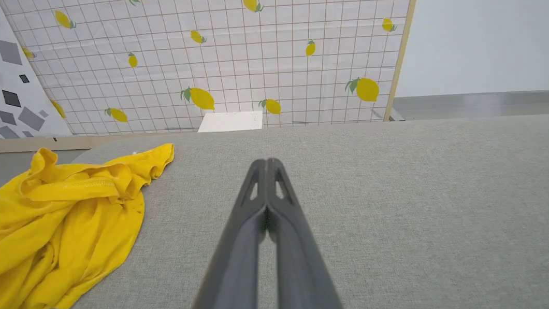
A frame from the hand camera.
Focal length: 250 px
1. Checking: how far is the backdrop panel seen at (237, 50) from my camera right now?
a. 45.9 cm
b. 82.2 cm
b. 82.2 cm
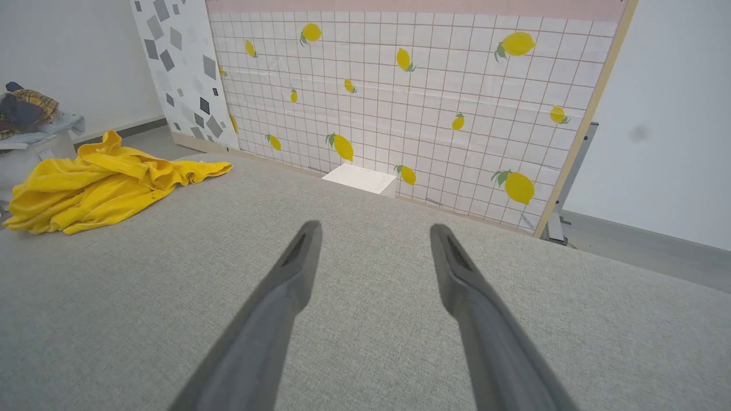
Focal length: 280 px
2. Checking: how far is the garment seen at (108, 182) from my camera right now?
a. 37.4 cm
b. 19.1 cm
a. 37.4 cm
